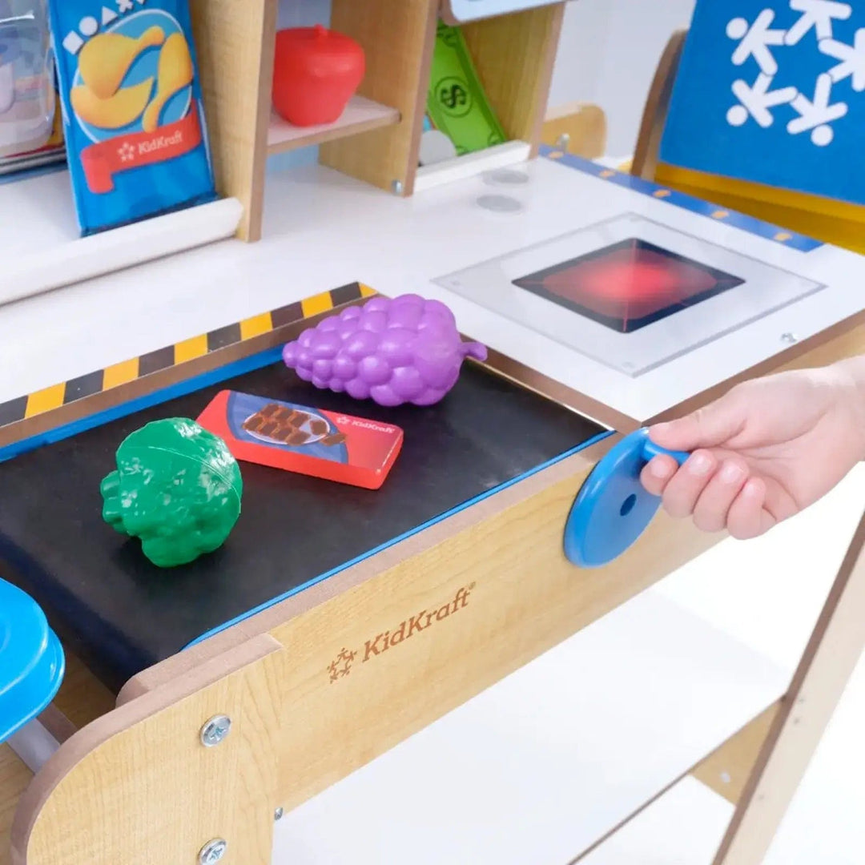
**depth from camera for the plastic food toy at (386, 352)
Give it in millimeters.**
866 millimetres

**What does the red toy apple at (315, 74) measure across? Give it in millimeters.**
61 millimetres

**Please work out how wide the plastic food toy at (386, 352) is. Give it in millimeters.**
54 millimetres

**Determine whether the green toy broccoli at (173, 490) is wider than 41 millimetres.**
yes

**If I'm looking through this camera, how far away is the green play money bill at (460, 96)? Give it in millimeters.**
1211 millimetres

**What length does the plastic food toy at (386, 352) have? Give it in millimeters.**
102 millimetres

